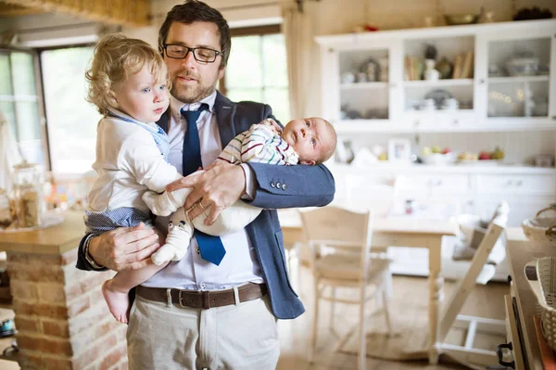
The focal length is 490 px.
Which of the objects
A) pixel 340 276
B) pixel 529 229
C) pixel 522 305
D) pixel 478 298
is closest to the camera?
pixel 522 305

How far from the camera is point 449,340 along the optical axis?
3053 mm

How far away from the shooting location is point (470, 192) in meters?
4.09

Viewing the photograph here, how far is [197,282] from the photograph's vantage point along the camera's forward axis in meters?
1.30

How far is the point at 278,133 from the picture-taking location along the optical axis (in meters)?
1.41

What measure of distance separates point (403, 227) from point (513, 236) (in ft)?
2.79

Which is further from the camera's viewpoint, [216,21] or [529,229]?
[529,229]

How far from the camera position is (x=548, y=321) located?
0.96m

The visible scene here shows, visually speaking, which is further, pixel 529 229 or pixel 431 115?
pixel 431 115

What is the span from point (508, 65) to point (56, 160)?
16.4 ft

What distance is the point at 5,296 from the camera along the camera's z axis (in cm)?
195

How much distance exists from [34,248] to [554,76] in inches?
154

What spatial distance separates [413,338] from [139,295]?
2.19 m

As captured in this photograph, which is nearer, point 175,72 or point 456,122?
point 175,72

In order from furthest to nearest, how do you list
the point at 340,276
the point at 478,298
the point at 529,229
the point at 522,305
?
the point at 478,298 → the point at 340,276 → the point at 529,229 → the point at 522,305

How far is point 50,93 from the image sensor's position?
5.79 metres

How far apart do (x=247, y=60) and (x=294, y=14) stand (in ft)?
2.38

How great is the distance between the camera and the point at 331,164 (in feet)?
14.9

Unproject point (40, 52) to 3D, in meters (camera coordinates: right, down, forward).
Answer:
(-2.80, -1.56, 5.77)

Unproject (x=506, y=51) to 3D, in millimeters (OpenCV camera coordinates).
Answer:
(1888, -1103, 4055)

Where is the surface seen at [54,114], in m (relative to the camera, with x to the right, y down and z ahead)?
(-2.66, -0.84, 5.84)

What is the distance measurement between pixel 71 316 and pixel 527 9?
3957 mm

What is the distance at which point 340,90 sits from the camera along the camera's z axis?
4527 millimetres
